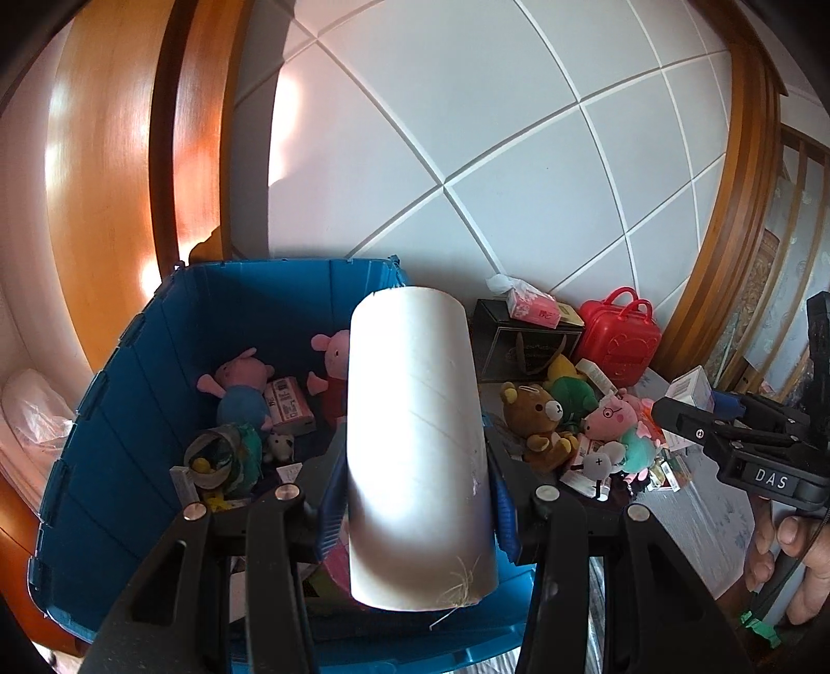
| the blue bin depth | 14.1 inches |
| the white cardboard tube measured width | 1.7 inches |
